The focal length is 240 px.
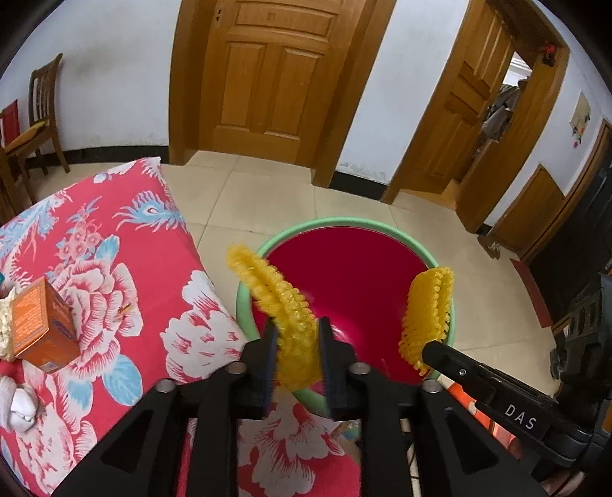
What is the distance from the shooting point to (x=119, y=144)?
103.3 centimetres

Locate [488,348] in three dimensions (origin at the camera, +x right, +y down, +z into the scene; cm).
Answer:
(100.0, 46.3, 90.3)

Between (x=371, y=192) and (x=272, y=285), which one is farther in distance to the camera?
(x=371, y=192)

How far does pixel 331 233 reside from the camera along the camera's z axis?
0.316m

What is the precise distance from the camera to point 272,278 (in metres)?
0.117

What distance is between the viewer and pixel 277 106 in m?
1.160

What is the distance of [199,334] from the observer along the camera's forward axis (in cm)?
15.3

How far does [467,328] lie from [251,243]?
1.141m

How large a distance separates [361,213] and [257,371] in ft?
4.291

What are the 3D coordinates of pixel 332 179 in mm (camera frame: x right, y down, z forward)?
(187, -483, 1319)

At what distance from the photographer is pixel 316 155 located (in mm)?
1355

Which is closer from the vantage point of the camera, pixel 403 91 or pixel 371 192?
pixel 403 91

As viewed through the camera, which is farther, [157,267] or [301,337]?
[157,267]

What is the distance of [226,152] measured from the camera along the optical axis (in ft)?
4.489

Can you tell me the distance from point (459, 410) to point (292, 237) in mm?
260

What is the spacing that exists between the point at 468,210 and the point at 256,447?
2.191m

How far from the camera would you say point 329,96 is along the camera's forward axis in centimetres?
110.6
